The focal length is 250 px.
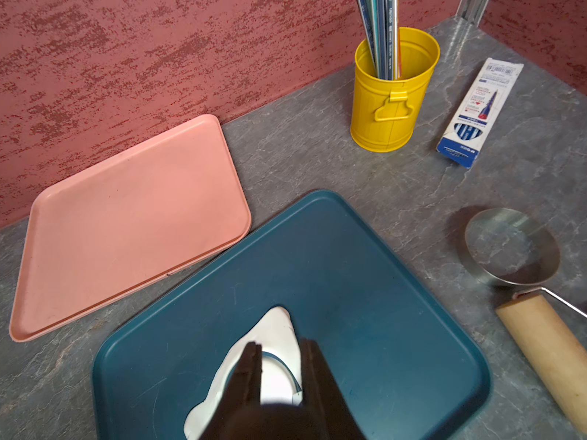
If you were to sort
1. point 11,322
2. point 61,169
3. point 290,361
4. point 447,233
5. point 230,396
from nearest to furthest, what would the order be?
point 230,396 → point 290,361 → point 447,233 → point 11,322 → point 61,169

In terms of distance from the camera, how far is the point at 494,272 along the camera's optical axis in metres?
0.287

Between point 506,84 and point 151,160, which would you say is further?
point 151,160

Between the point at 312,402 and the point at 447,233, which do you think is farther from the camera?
the point at 447,233

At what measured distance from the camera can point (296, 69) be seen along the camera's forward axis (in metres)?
0.465

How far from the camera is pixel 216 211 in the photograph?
375 millimetres

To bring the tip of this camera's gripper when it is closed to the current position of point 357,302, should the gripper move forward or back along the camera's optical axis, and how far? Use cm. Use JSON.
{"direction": "forward", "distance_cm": 19.5}

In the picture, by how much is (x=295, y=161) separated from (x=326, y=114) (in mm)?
103

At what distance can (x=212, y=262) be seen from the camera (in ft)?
1.075

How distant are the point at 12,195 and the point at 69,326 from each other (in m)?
0.294

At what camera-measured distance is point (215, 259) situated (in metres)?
0.344

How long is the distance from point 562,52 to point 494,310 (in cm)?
42.6

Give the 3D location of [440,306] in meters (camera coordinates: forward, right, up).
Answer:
(0.270, 0.153, -0.084)

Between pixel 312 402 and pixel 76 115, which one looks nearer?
pixel 312 402

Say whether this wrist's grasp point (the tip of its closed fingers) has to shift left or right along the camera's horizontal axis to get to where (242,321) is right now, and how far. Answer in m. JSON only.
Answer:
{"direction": "left", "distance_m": 0.057}

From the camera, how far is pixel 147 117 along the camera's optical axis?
419 millimetres

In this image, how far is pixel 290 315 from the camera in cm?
29.5

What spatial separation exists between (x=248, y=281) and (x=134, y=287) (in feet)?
0.563

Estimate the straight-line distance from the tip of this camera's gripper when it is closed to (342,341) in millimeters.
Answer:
204

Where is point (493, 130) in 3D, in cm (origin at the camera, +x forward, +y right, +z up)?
(36.3, 28.0, 11.7)

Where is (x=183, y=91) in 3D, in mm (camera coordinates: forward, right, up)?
(411, -190, 207)

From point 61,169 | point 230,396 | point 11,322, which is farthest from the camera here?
point 61,169

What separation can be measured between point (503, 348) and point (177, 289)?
14.42 inches

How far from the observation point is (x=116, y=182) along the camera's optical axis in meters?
0.431

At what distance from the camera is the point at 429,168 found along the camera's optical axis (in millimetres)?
354

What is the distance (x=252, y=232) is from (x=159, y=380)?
19.7 cm

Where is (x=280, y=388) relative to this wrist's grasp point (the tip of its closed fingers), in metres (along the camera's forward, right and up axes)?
(0.163, -0.008, -0.114)
